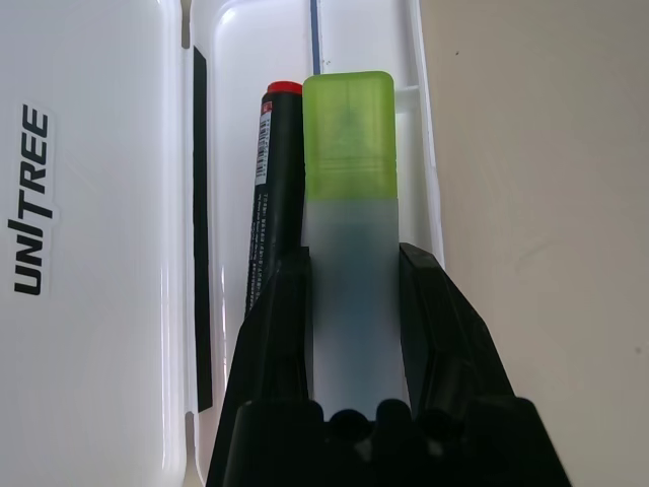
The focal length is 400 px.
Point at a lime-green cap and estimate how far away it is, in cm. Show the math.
Pixel: (350, 134)
Edge pixels: (348, 73), (351, 198)
Span in the image = sqrt((351 - 348)^2 + (198 - 73)^2) = 125 px
True span: about 3.4 cm
Depth = focal length * true span / span in the image = 400 * 3.4 / 125 = 10.9 cm
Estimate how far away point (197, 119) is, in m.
0.16
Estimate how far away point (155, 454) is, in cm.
13.4
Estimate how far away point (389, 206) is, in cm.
11.0
